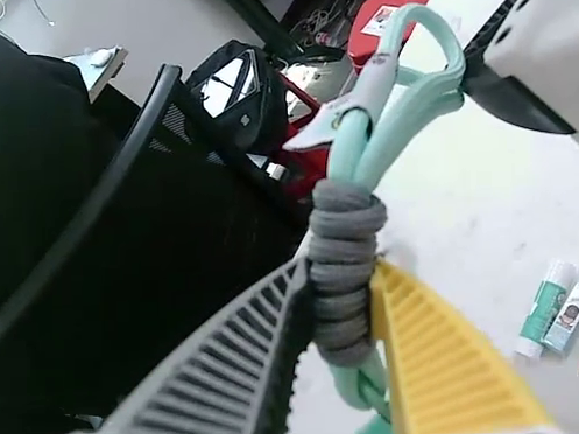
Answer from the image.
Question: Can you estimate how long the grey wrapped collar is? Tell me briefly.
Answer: That's around 0.043 m.

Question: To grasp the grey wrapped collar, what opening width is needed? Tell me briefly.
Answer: Around 0.014 m across.

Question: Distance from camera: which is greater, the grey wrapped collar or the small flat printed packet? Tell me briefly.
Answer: The more distant is the small flat printed packet.

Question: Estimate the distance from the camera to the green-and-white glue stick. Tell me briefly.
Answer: 0.401 m, roughly.

